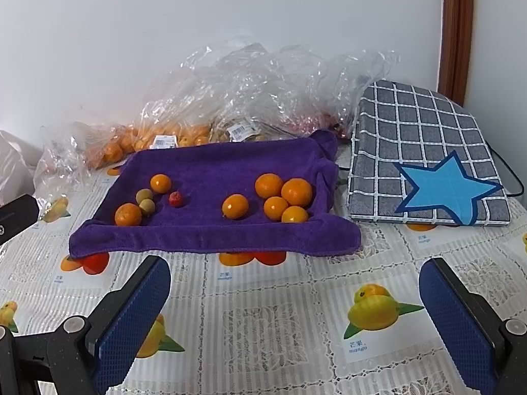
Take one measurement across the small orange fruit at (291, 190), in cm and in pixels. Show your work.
True span ≈ 4.2 cm
Edges: (280, 189), (312, 194)
Span in pixels = sqrt((312 - 280)^2 + (194 - 189)^2) = 32 px
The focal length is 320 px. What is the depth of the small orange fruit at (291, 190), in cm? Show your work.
Depth = focal length * true span / span in pixels = 320 * 4.2 / 32 = 42.0 cm
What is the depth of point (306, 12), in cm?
58.9
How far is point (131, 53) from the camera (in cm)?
57.7
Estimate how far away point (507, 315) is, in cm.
25.0
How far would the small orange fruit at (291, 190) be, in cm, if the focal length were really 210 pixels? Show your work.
Depth = focal length * true span / span in pixels = 210 * 4.2 / 32 = 27.6 cm
